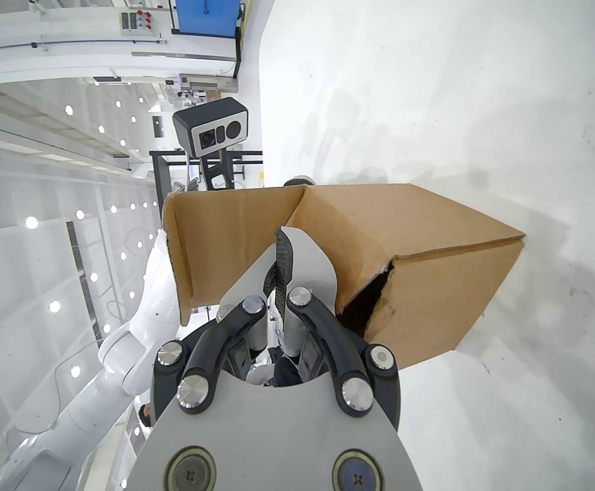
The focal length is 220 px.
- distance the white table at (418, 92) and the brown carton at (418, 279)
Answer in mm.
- Estimated: 132 mm.
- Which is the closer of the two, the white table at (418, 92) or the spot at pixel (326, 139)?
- The white table at (418, 92), by the look of it.
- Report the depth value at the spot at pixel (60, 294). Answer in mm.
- 3710 mm or so.
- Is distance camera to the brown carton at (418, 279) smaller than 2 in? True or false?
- False.
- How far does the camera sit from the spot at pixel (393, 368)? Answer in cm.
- The camera is 6.8 cm from the spot at pixel (393, 368).
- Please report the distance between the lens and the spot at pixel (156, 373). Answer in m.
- Roughly 0.070 m.
